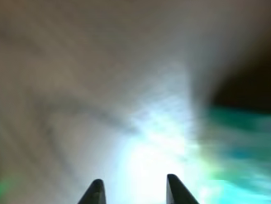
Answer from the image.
Prompt: Depth ordering question: the point at <154, 20> in front of the point at <39, 133> relative to the camera? (Y/N)
Response: Y

Prompt: Depth ordering question: the point at <11, 163> in front of the point at <239, 114> relative to the camera? (Y/N)
Response: N

Prompt: Tell me how far into the scene the point at <215, 28> sits, measured from the camera. No need to be exact. Tell me briefly.
Response: Estimated at 12 cm.

Prompt: So is the point at <247, 97> further from the camera than 5 cm, would you say? (Y/N)
Response: Y

